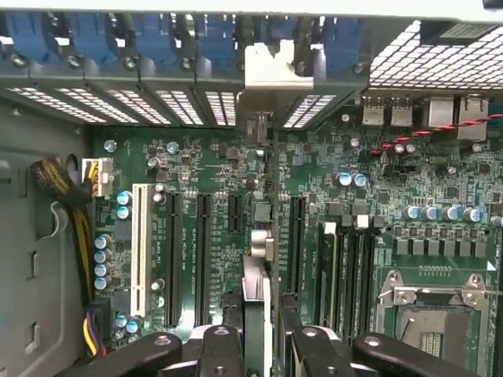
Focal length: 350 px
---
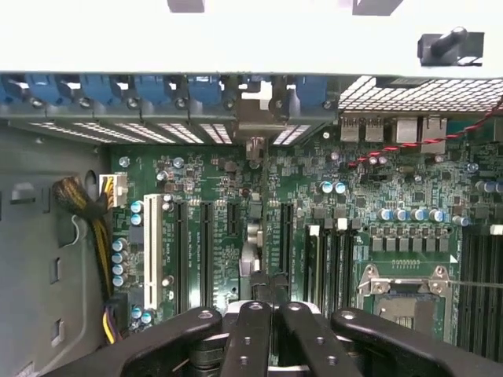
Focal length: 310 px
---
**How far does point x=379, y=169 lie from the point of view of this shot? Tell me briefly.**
The camera is 23.4 cm from point x=379, y=169.

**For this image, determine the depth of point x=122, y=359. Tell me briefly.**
Roughly 7.8 cm from the viewpoint.

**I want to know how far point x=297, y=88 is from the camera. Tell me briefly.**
It's about 11.7 cm away.

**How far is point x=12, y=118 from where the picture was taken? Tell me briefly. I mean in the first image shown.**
I'd estimate 15.6 cm.

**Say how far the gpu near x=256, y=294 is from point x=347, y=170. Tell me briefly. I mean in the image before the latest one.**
The distance is about 12.7 cm.

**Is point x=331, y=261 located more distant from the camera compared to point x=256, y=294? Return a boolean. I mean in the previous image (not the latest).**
True

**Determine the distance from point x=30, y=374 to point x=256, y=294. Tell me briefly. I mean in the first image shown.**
Around 13.2 cm, point to point.

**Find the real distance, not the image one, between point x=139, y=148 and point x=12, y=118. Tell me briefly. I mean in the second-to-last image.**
roughly 8.2 cm

